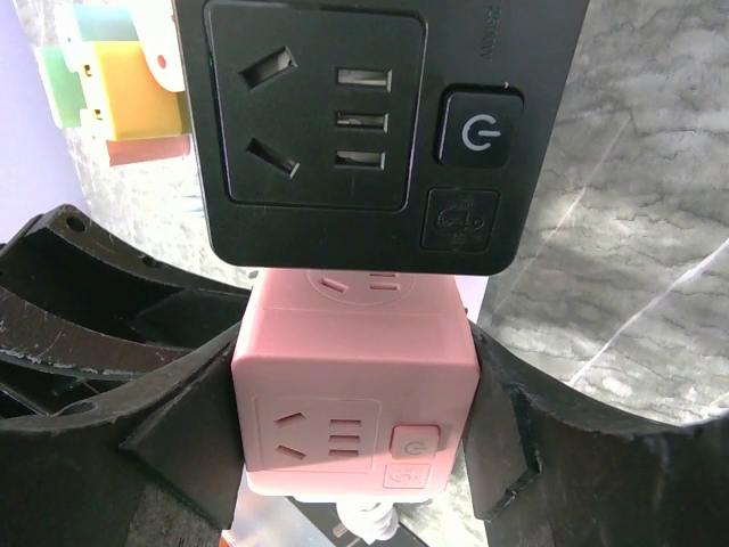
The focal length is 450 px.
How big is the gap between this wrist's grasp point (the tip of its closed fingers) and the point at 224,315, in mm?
80

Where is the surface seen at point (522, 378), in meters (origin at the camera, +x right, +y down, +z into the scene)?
(0.030, 0.022, 0.090)

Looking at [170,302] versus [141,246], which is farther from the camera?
[141,246]

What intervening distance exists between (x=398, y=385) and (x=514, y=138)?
0.06m

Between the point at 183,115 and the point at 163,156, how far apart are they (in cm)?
3.1

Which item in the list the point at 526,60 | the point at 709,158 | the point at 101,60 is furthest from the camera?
the point at 101,60

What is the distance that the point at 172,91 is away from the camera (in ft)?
0.63

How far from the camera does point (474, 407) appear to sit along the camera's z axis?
0.351 ft

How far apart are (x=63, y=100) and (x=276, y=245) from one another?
0.757ft

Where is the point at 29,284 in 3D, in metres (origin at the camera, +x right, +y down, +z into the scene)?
(-0.127, 0.005, 0.164)

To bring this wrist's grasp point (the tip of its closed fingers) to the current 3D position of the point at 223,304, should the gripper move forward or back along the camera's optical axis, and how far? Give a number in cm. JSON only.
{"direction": "forward", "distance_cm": 4.9}

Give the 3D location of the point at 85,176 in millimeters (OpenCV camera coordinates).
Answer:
(-357, -118, 551)

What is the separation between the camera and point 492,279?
18.7 cm

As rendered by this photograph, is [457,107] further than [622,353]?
No

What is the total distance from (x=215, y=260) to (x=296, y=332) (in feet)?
0.96

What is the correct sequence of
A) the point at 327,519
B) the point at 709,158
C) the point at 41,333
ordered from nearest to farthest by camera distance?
the point at 709,158, the point at 41,333, the point at 327,519

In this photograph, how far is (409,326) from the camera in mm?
112

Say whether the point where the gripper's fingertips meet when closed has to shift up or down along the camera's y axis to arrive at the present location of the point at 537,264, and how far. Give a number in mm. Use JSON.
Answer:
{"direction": "up", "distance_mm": 21}

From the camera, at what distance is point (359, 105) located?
0.253 feet

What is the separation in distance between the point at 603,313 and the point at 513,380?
3.44 inches

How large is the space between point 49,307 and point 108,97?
9.2cm

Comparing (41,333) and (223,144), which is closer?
(223,144)

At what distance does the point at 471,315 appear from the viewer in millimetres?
198

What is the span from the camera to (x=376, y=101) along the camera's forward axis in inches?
3.02

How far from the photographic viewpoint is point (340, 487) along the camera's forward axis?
0.408ft

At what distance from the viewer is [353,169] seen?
0.08 meters

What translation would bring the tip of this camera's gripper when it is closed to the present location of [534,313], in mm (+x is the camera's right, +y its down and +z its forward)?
(70, -1, 29)
